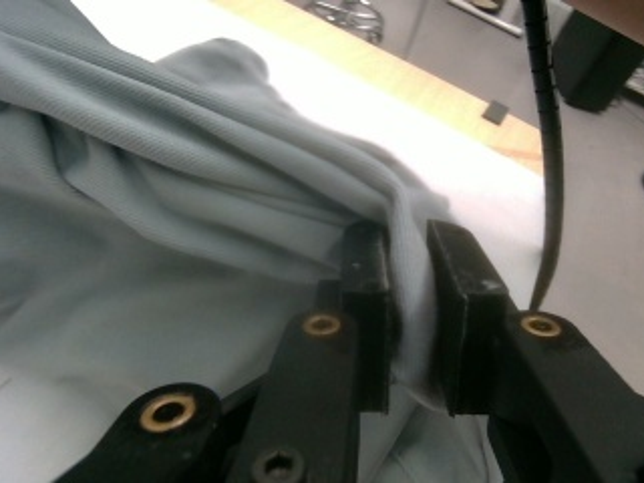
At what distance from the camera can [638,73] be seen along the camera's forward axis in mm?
2171

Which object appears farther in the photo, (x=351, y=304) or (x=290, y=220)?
(x=290, y=220)

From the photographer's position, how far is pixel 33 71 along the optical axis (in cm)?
12.9

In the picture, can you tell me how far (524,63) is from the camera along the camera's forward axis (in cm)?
225.7

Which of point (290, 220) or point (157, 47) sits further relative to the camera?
point (157, 47)

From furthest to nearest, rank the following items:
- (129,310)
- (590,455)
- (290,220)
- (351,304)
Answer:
1. (129,310)
2. (290,220)
3. (351,304)
4. (590,455)

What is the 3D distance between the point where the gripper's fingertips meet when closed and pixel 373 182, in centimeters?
2.4

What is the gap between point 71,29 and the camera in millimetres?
152

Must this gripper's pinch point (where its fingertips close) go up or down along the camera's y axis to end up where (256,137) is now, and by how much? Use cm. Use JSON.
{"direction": "up", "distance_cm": 3.4}

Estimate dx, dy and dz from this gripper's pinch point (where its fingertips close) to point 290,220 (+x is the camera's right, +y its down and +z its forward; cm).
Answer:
(-2.9, -1.4, 1.6)

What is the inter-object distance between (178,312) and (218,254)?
4.0 centimetres

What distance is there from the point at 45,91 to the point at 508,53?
2.634 metres

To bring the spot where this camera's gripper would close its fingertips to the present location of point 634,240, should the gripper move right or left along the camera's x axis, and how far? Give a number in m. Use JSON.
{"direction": "right", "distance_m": 1.058}

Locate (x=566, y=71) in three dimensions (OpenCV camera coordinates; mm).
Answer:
(1224, -854, 2080)

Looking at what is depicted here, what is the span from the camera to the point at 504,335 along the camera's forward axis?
7.2 centimetres

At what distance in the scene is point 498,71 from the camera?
211.8cm

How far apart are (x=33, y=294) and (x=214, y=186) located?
9.7cm

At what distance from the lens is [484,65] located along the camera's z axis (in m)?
2.128

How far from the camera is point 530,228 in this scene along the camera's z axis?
303 mm

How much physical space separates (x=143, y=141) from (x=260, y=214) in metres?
0.035

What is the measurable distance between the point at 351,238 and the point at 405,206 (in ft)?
0.055

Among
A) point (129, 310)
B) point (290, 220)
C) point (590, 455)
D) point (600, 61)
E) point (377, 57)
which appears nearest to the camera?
point (590, 455)

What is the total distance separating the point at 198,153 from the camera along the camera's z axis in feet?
0.384

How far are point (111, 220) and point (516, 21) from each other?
3.035 metres

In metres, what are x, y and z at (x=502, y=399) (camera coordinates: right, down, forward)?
(0.031, 0.027, 0.073)

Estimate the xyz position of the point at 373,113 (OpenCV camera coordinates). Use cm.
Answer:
(4.3, -10.5, 35.7)
